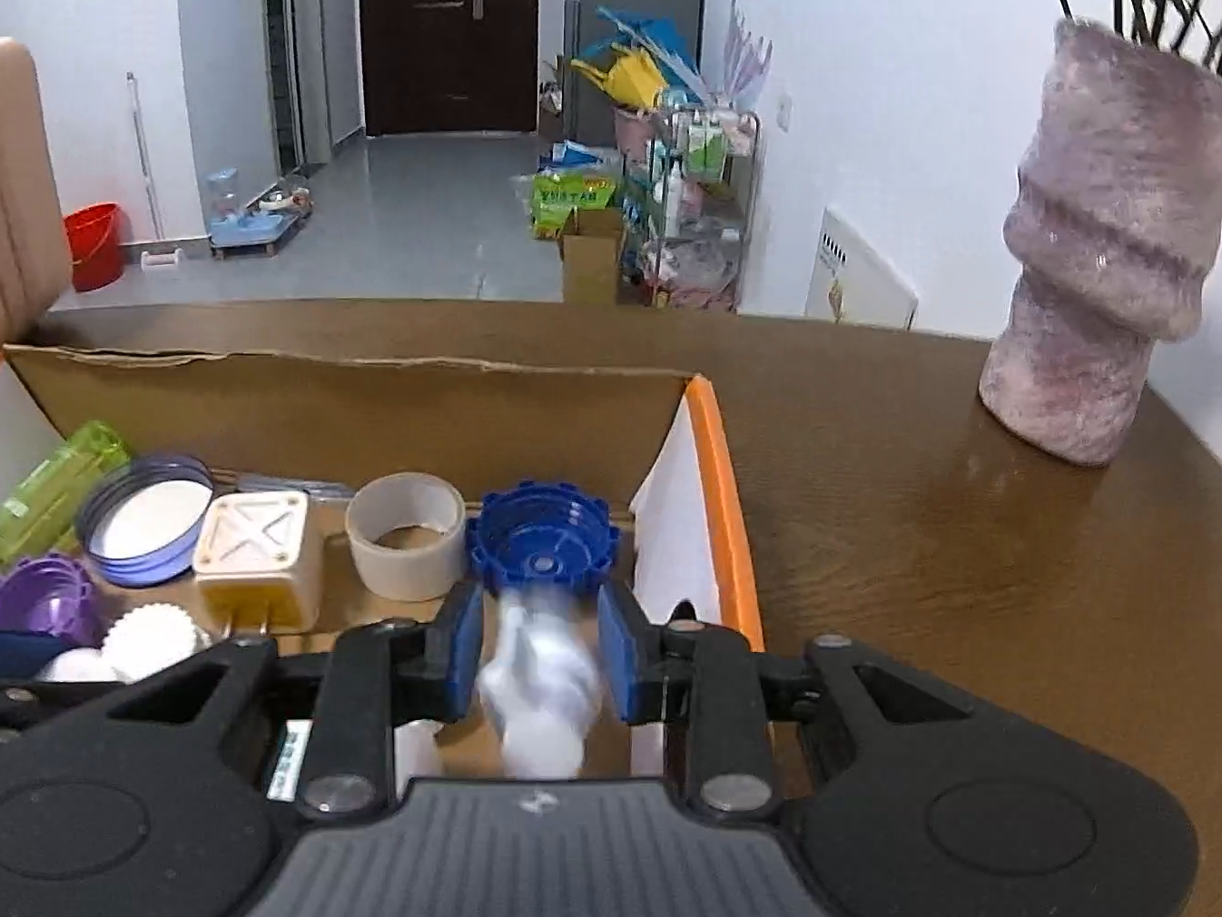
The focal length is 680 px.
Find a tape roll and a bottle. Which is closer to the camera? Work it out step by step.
Tape roll: at (405, 503), depth ≈ 24.6 cm
Bottle: at (37, 516), depth ≈ 21.9 cm
Comparison: 21.9 < 24.6
Answer: bottle
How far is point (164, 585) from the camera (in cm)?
22.9
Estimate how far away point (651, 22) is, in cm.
200.4
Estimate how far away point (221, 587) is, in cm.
19.8
